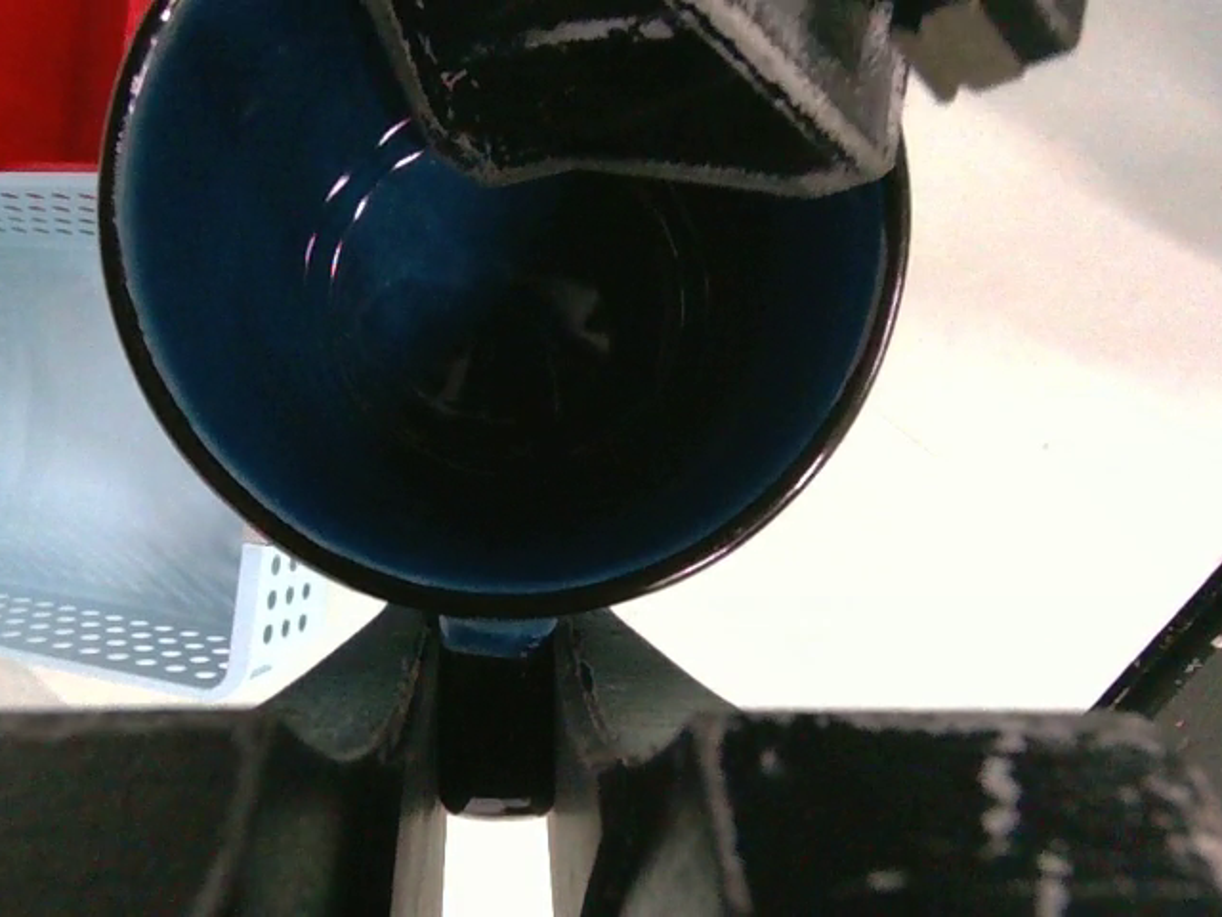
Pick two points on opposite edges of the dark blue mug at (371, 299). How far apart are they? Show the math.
Actual size: about 8.5 cm
Opposite edges: (102, 218), (837, 440)
Size in the image = sqrt((837 - 102)^2 + (440 - 218)^2) = 768 px
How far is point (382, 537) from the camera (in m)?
0.104
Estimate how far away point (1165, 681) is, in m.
0.308
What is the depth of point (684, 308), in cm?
15.1
